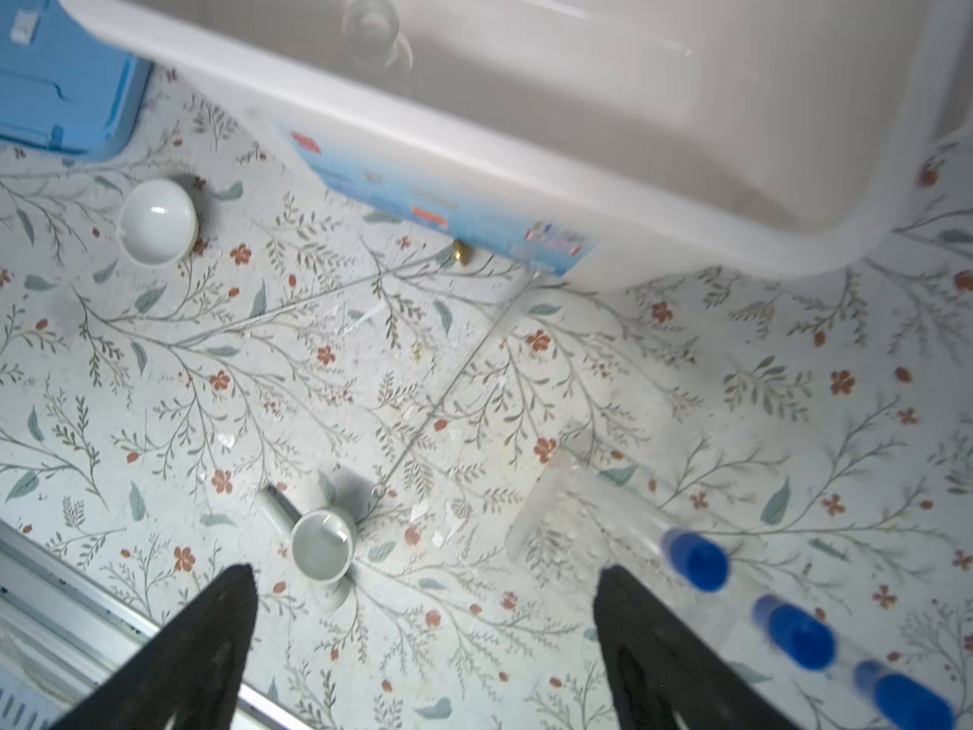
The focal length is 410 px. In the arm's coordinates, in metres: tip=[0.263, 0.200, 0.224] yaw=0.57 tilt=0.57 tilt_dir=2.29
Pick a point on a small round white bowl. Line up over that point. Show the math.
Small round white bowl: pixel (157, 221)
Where the gripper would land: (447, 456)
Offset right in the image ≈ -0.229 m
Offset up in the image ≈ 0.171 m
Image right, in the arm's axes = (cos(yaw), sin(yaw)) = (cos(0.57), sin(0.57)) = (0.842, 0.540)
Image up, in the arm's axes = (-sin(yaw), cos(yaw)) = (-0.540, 0.842)
Move = offset right × image right + offset up × image up = -0.229 × (0.842, 0.540) + 0.171 × (-0.540, 0.842) = (-0.285, 0.020) m
New position = tip + move = (0.263, 0.200) + (-0.285, 0.020) = (-0.022, 0.220) m
Length of the move = √((-0.285)² + 0.020²) = 0.286 m
Lined up before moving (within 0.02 m)? 0.286 ≥ 0.02, so no
